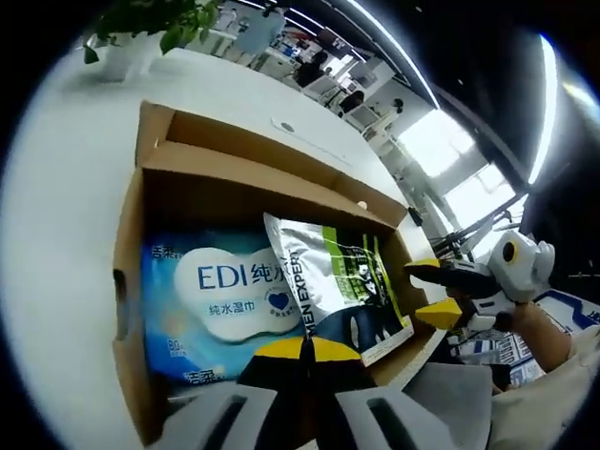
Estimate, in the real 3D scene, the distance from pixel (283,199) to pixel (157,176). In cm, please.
roughly 9.2cm
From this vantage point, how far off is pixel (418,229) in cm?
roughly 73.4cm
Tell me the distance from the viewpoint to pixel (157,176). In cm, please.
roughly 9.4cm
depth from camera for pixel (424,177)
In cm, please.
roughly 384.6cm
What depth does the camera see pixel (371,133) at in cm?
roughly 318.0cm
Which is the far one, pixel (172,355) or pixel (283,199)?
pixel (283,199)
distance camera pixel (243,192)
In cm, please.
roughly 13.2cm
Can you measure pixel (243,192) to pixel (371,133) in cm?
roughly 369.2cm
